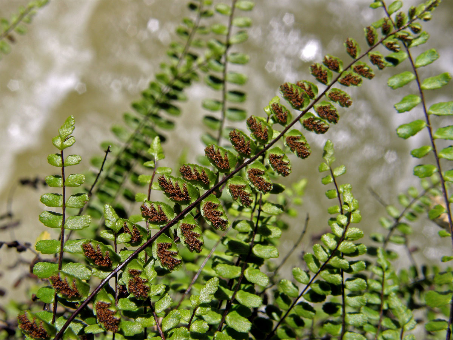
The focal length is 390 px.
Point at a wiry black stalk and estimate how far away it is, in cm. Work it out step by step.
Position in the image: (61, 235)
Edges: (53, 322), (61, 150)
Size in pixels = √((61 − 53)² + (322 − 150)²) = 172 px
Actual size ≈ 3.7 cm
Depth = focal length × actual size ÷ size in pixels = 390 × 3.7 ÷ 172 = 8.4 cm
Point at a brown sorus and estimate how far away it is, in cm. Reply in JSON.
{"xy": [174, 189], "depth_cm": 8.2}
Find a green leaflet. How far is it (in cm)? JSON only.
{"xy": [435, 81], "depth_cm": 10.2}
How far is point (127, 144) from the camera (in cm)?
14.1
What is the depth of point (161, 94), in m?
0.138
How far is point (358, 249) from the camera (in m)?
0.093
